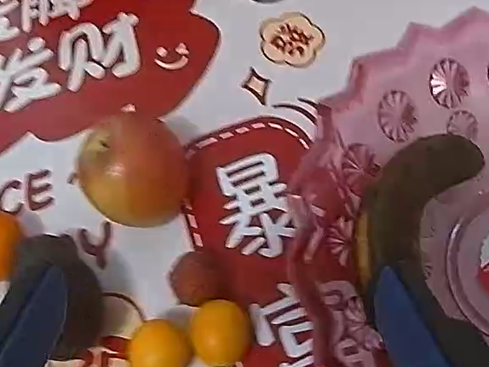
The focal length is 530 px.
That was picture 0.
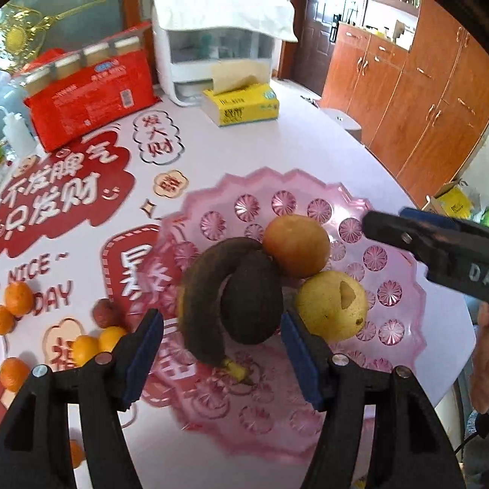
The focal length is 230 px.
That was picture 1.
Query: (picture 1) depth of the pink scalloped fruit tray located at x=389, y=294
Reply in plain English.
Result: Estimated at 19.6 cm.
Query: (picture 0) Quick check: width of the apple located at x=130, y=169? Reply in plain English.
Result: That'd be about 6.8 cm.
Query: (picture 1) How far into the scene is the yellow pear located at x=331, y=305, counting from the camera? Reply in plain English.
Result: Looks like 17.4 cm.
